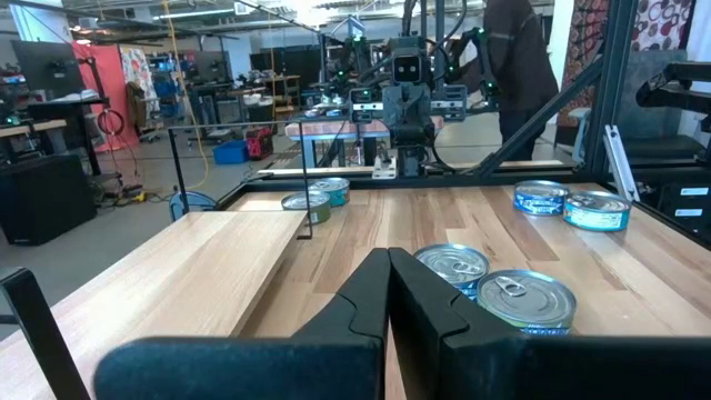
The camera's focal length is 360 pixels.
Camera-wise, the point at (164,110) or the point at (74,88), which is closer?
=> point at (74,88)
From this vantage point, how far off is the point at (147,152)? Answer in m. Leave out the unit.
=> 4.53
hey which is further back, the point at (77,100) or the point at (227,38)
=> point at (227,38)
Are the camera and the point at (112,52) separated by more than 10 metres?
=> No.
